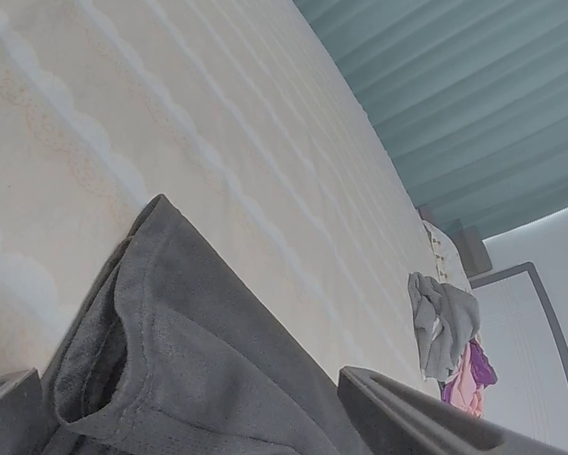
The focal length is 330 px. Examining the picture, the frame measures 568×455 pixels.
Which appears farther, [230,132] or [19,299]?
[230,132]

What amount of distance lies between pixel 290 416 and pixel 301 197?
21.4 centimetres

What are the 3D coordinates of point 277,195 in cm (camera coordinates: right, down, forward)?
(-0.6, -2.8, 28.7)

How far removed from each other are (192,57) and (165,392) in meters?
0.252

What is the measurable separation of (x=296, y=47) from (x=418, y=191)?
139.2cm

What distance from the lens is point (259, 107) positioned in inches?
12.87

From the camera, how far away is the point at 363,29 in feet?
4.438

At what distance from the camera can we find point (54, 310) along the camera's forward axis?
0.097 m

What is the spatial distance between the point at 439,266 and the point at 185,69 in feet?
4.400

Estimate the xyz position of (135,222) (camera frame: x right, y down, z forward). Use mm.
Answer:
(-70, -2, 144)

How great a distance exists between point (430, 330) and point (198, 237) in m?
0.584

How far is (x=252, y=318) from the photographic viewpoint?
17.7 centimetres

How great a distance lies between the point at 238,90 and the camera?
11.85 inches

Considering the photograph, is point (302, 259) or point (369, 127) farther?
point (369, 127)

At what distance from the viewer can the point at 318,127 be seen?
1.632 ft

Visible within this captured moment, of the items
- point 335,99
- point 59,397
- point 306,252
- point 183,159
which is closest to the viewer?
point 59,397

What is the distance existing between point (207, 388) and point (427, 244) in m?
1.382

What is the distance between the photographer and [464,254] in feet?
5.914

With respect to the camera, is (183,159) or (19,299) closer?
(19,299)

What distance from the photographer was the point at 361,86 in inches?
59.85

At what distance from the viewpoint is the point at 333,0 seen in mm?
1289

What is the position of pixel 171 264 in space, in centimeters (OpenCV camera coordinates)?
(-5.1, 1.7, 14.2)

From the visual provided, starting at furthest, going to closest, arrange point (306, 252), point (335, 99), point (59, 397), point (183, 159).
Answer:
point (335, 99)
point (306, 252)
point (183, 159)
point (59, 397)
